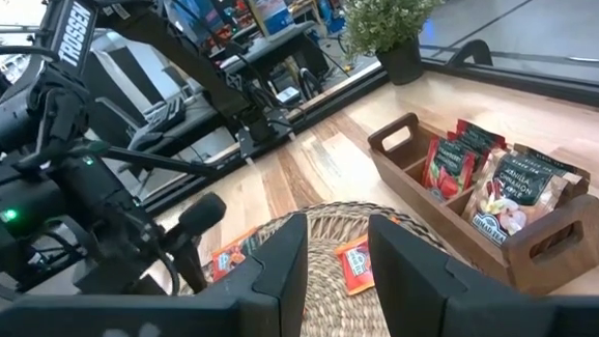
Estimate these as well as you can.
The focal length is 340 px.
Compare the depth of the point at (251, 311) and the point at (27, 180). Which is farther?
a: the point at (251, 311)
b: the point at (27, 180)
b

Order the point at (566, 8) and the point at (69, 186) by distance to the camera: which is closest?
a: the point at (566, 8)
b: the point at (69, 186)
b

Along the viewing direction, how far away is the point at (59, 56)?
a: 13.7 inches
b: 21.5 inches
a

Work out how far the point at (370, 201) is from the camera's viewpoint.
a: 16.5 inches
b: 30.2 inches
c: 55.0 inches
a

